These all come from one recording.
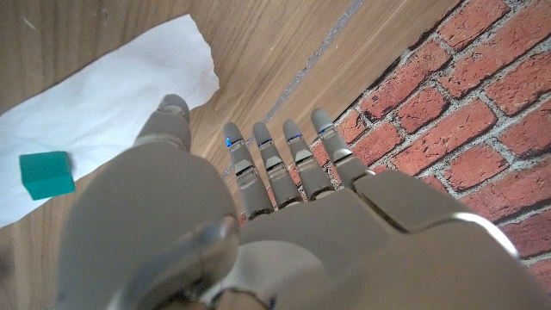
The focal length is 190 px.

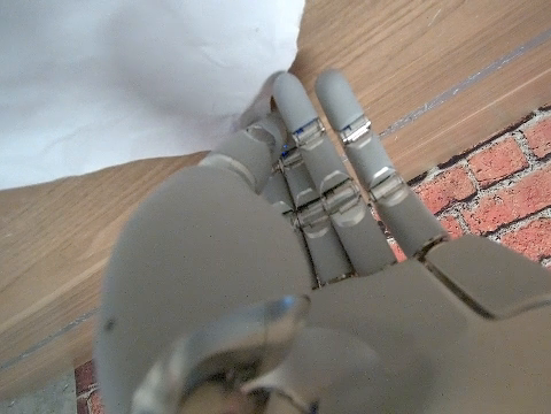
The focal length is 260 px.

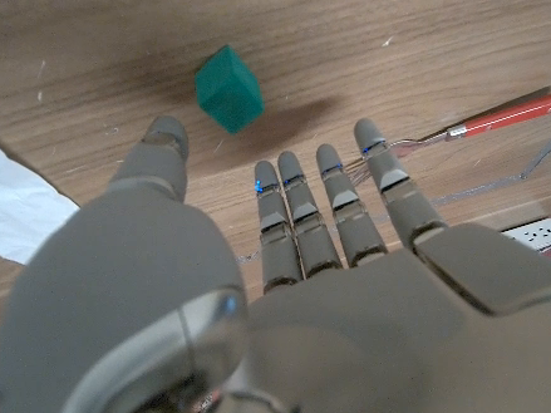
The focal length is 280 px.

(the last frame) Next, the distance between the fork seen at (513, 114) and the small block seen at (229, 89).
~0.247 meters.
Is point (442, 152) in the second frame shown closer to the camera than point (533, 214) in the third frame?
Yes.
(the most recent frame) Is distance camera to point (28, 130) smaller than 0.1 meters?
No.
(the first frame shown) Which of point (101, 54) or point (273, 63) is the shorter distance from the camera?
Point (101, 54).
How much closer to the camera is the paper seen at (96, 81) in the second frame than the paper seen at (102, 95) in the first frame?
0.046 meters.
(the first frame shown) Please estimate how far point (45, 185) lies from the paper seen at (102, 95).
~0.079 meters.
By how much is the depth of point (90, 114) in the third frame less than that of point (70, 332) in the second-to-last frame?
0.230 meters.
